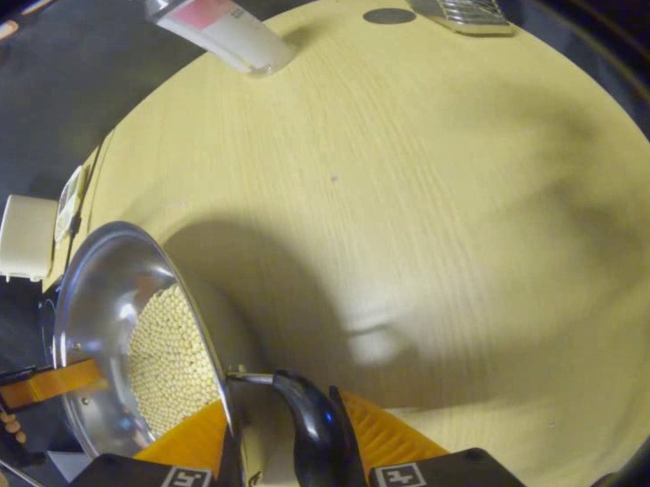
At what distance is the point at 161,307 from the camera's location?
0.212 m

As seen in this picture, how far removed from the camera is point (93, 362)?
20.4cm

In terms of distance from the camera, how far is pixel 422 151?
0.531ft

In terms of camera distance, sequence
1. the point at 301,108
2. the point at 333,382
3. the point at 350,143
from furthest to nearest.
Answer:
1. the point at 301,108
2. the point at 350,143
3. the point at 333,382

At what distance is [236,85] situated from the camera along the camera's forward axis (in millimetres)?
258

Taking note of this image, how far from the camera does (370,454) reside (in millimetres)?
70

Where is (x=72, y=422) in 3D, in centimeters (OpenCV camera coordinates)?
(-26.5, 20.9, 14.8)

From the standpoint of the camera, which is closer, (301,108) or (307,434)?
(307,434)

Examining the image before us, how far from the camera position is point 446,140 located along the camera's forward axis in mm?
157

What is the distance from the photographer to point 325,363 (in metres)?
0.158

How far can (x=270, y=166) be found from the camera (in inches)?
8.23

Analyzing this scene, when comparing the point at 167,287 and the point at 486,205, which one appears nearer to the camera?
the point at 486,205

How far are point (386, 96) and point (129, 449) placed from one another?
0.441 m

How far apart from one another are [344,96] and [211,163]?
136 mm

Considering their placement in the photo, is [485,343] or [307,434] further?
[485,343]

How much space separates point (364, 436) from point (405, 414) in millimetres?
63

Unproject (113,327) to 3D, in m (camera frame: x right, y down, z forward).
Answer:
(-0.216, 0.092, 0.222)

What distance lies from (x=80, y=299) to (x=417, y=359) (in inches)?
11.96

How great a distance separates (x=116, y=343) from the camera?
0.223 metres

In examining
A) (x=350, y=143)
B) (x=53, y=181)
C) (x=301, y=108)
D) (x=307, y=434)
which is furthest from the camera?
(x=53, y=181)

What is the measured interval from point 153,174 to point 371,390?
0.334 metres

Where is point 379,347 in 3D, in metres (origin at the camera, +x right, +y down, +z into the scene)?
(0.032, 0.064, 0.148)

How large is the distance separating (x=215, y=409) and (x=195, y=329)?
0.107 metres
